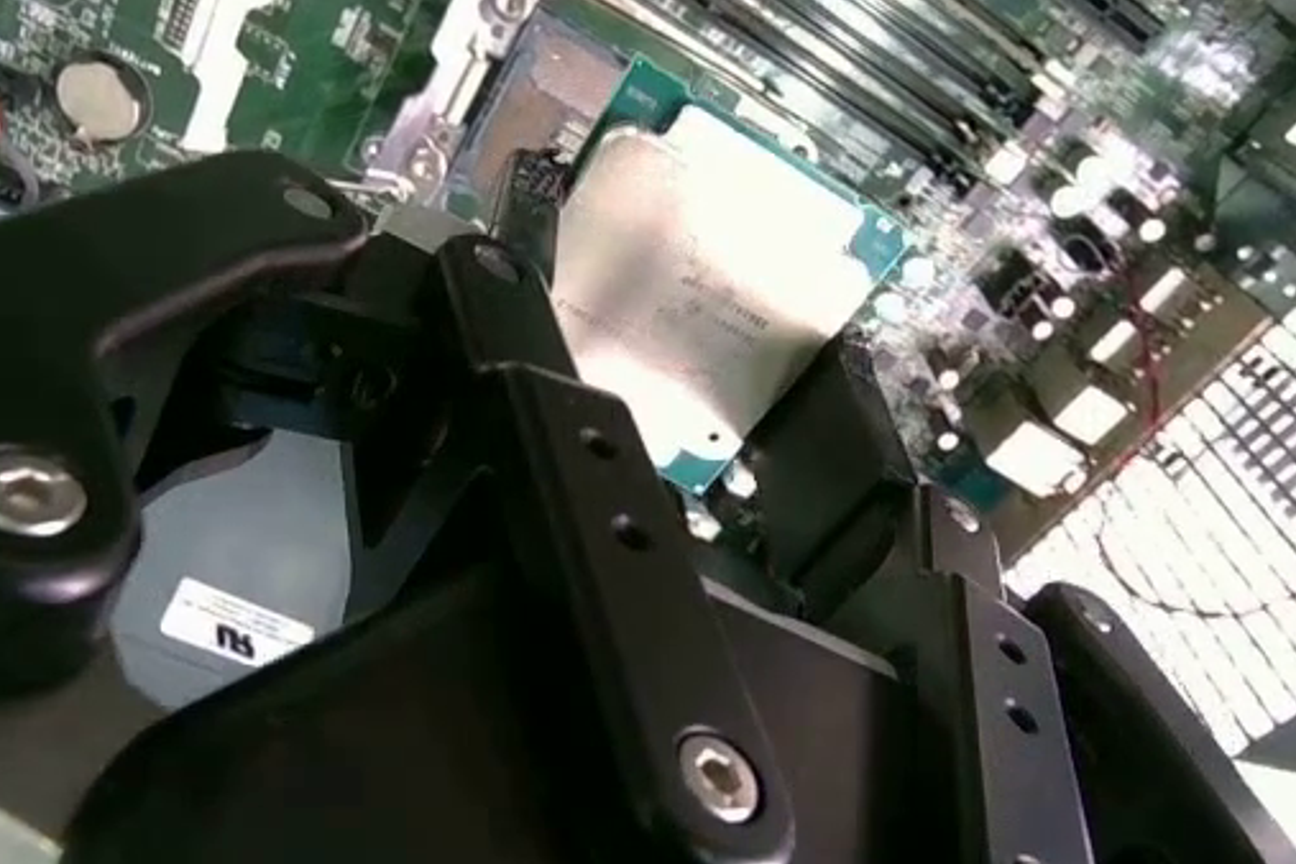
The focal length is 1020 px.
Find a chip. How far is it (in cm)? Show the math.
Pixel: (706, 279)
Opposite edges: (580, 178), (802, 368)
Size in pixels = sqrt((802 - 580)^2 + (368 - 178)^2) = 292 px
Real size ≈ 4.5 cm
Distance = focal length * real size / size in pixels = 1020 * 4.5 / 292 = 15.7 cm
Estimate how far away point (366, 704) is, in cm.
6.8
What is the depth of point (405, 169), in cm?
26.1
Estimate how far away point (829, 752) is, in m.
0.086
